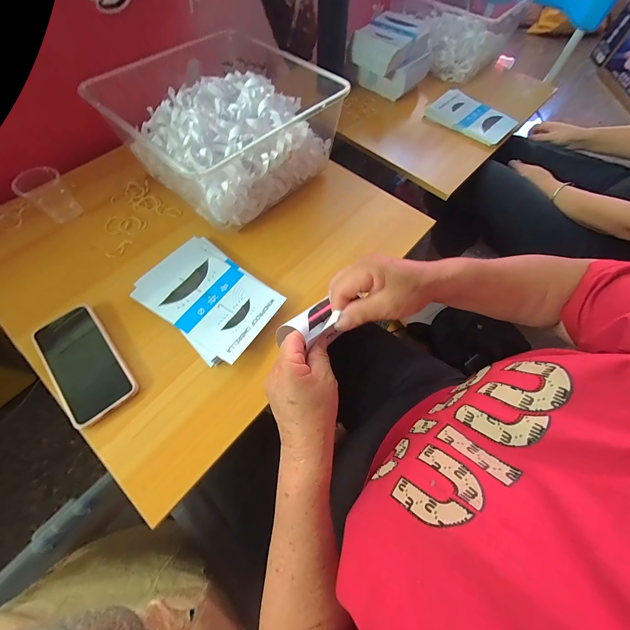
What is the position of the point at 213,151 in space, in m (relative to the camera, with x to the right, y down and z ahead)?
(-0.144, -0.233, 0.399)

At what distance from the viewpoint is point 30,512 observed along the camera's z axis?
2.479ft

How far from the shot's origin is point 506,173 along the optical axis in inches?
27.59

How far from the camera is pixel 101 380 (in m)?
0.352

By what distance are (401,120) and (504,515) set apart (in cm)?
86.9

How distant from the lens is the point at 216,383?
36.2 cm

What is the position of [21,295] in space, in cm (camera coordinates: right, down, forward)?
(-42.7, -2.9, 40.8)

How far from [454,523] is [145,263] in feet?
1.616

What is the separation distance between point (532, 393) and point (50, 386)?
1.697ft

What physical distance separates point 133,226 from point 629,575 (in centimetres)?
63.1

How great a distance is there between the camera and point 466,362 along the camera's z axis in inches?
28.08

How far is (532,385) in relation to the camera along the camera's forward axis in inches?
8.16

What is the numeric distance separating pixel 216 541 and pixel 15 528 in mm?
659

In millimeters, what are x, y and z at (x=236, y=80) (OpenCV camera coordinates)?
(-123, -369, 441)

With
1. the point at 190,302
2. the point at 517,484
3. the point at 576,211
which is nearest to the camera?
the point at 517,484

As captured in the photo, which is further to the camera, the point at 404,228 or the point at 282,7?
the point at 282,7

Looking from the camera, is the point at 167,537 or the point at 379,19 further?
the point at 379,19

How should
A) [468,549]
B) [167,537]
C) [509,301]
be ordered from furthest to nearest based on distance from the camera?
[167,537] → [509,301] → [468,549]

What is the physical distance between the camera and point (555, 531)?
14.5 centimetres

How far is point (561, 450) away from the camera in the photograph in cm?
17.4

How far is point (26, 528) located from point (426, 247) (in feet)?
4.480

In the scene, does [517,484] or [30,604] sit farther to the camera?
[30,604]

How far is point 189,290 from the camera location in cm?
41.0
